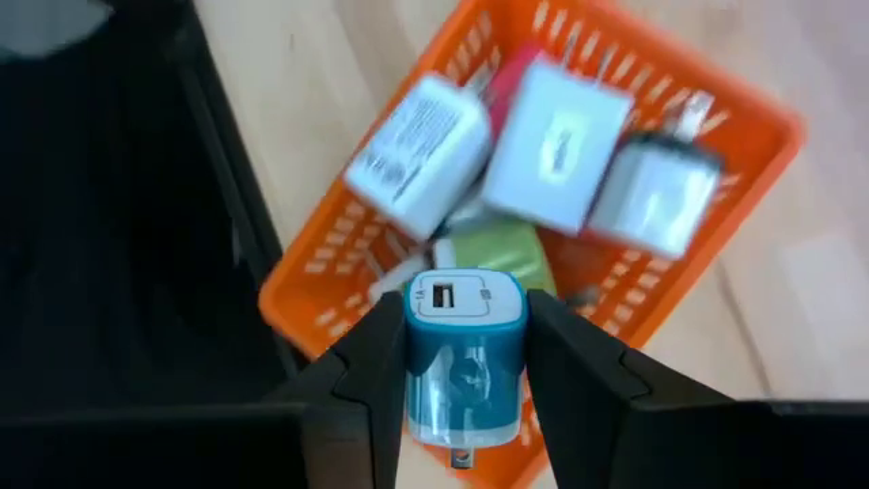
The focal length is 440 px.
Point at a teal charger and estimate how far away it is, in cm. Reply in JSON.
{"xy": [466, 303], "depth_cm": 10.2}
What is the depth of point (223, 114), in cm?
23.9
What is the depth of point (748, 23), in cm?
18.9
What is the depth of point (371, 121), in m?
0.22
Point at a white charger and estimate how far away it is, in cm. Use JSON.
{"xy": [414, 169], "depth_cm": 14.7}
